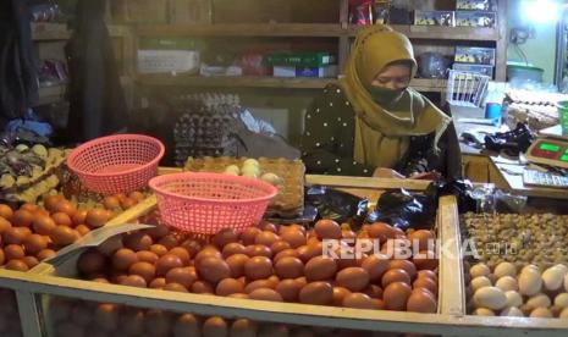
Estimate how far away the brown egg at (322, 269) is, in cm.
126.9
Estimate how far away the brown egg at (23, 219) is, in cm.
152.8
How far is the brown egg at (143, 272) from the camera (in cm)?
131.7
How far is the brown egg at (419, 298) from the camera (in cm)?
112.0
